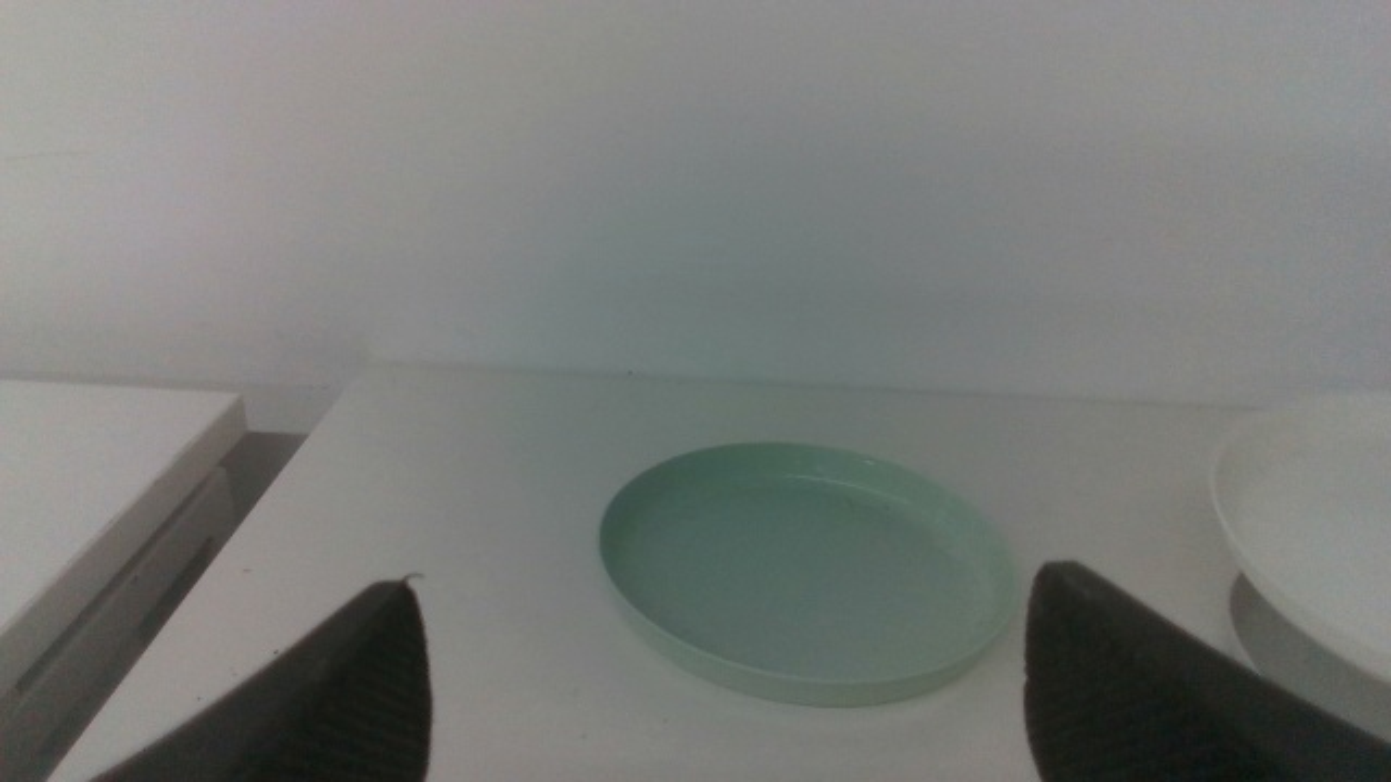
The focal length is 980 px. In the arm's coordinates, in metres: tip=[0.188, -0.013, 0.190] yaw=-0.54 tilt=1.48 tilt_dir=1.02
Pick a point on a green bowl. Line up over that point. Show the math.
Green bowl: pixel (809, 568)
Going straight down, the gripper lands: below the picture
Offset right in the picture ≈ 0.069 m
Offset up in the picture ≈ 0.289 m
Picture right, in the arm's axes = (cos(yaw), sin(yaw)) = (cos(-0.54), sin(-0.54)) = (0.858, -0.514)
Picture up, in the arm's axes = (-sin(yaw), cos(yaw)) = (0.514, 0.858)
Move = offset right × picture right + offset up × picture up = 0.069 × (0.858, -0.514) + 0.289 × (0.514, 0.858) = (0.208, 0.212) m
Goal = tip + move = (0.188, -0.013) + (0.208, 0.212) = (0.396, 0.199) m
Length of the move = √(0.208² + 0.212²) = 0.297 m
Lined up before moving (within 0.02 m)? 0.297 ≥ 0.02, so no
